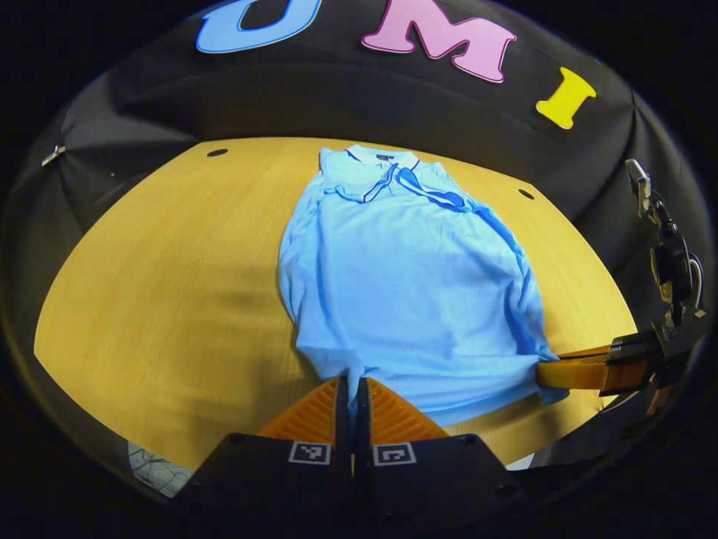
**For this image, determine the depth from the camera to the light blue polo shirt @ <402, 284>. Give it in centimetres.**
Around 24.4 centimetres.

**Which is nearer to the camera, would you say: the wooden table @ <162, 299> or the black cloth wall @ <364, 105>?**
the wooden table

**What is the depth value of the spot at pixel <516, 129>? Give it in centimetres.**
Somewhere near 45.2 centimetres.

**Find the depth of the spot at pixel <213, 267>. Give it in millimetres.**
About 222 millimetres.

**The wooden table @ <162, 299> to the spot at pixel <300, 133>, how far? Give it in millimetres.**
It's about 564 millimetres.

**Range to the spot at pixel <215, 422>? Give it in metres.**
Roughly 0.120 metres.

